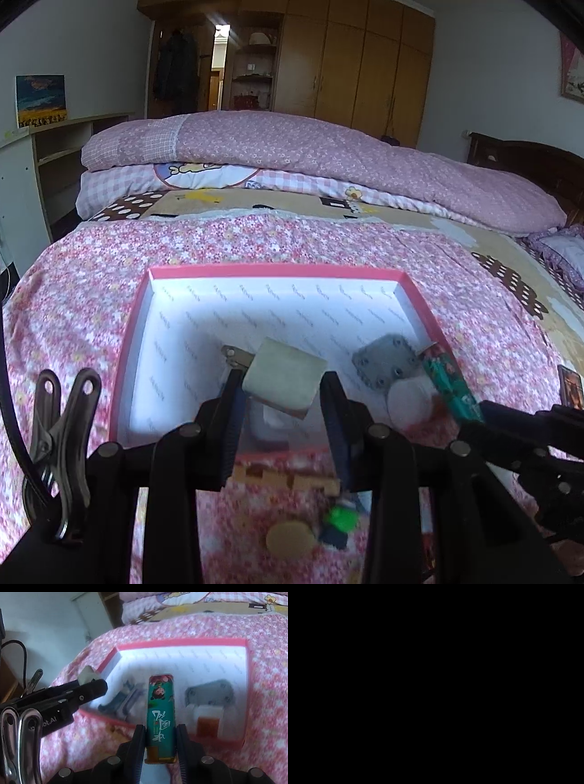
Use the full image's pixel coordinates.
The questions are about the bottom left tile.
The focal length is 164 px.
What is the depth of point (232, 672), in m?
0.238
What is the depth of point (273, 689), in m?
0.198
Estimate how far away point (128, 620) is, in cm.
85.5
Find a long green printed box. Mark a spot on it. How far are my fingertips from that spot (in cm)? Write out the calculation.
Where the fingertips would meet: pixel (163, 732), depth ≈ 12.9 cm
Long green printed box: pixel (161, 716), depth ≈ 12.5 cm
Forward = object depth − fingertip depth = 12.5 − 12.9 = -0.4 cm
Right of the fingertips ≈ -0.1 cm
Down from the fingertips ≈ -1.4 cm
Total distance = √(forward² + right² + down²) = √((-0.4)² + (-0.1)² + (-1.4)²) = 1.5 cm
